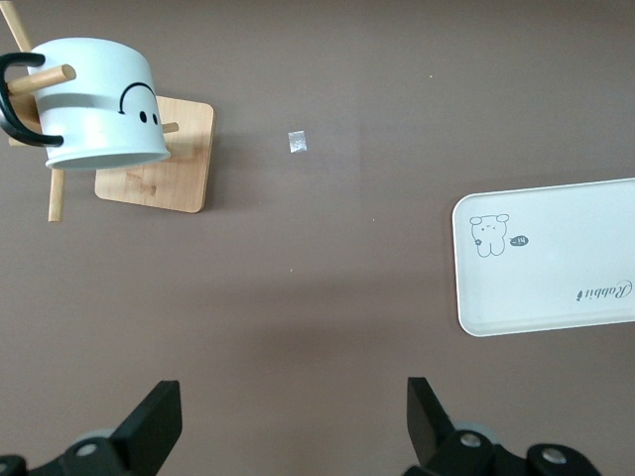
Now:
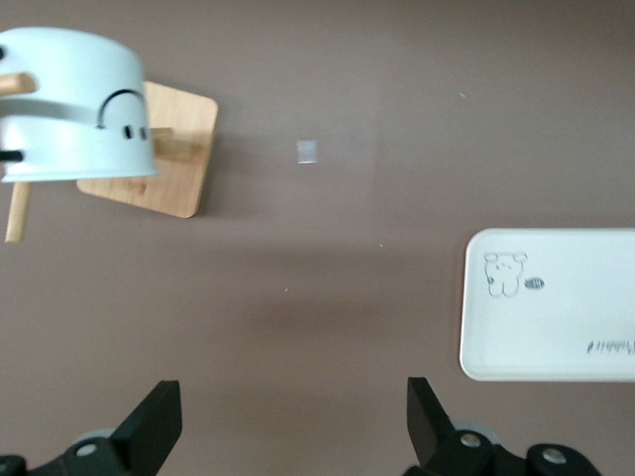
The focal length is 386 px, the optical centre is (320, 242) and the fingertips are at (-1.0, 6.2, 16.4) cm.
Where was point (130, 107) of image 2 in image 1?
[143, 96]
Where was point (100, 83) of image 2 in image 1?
[119, 78]
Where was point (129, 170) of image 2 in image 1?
[146, 147]
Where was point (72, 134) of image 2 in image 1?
[100, 119]
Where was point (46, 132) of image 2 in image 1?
[79, 119]
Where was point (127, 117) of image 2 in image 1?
[142, 104]
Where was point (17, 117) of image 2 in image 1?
[56, 109]
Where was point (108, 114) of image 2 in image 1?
[127, 102]
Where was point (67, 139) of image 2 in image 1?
[96, 123]
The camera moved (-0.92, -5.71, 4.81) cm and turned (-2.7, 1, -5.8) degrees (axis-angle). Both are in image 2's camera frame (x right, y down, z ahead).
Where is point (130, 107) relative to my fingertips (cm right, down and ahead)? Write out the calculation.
In image 1: (143, 96)
Lens distortion: small
Corrected for the turn = (143, 96) rotated by (2.7, -1, 5.8) degrees = (148, 55)
Parallax in y = 55 - 107 = -52 px
Pixels from centre = 55 - 242 = -187 px
Depth = (focal length · move down - pixels from centre · move ahead) / parallax = (386 · (-5.71) - (-187) · 4.81) / (-52) = (-2204.06 - (-899.47)) / (-52) = -1304.59 / (-52) = 25.1 cm
Right of the camera ≈ -12.6 cm
Down from the camera ≈ -8.9 cm
From the fingertips = (right, down, depth) - fingertips = (-12.6, -8.9, 25.1) - (-1.0, 6.2, 16.4) = (-11.6, -15.1, 8.7) cm
If I closed now, would that point be between the fingertips? no
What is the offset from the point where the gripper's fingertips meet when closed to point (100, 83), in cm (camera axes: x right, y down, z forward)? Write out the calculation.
In image 1: (119, 78)
Lens distortion: small
Corrected for the turn = (119, 78) rotated by (2.7, -1, 5.8) degrees = (125, 34)
Parallax in y = 34 - 83 = -49 px
Pixels from centre = 34 - 242 = -208 px
Depth = (focal length · move down - pixels from centre · move ahead) / parallax = (386 · (-5.71) - (-208) · 4.81) / (-49) = (-2204.06 - (-1000.48)) / (-49) = -1203.58 / (-49) = 24.6 cm
Right of the camera ≈ -14.2 cm
Down from the camera ≈ -10.2 cm
From the fingertips = (right, down, depth) - fingertips = (-14.2, -10.2, 24.6) - (-1.0, 6.2, 16.4) = (-13.2, -16.4, 8.2) cm
If I closed now, would that point be between the fingertips? no
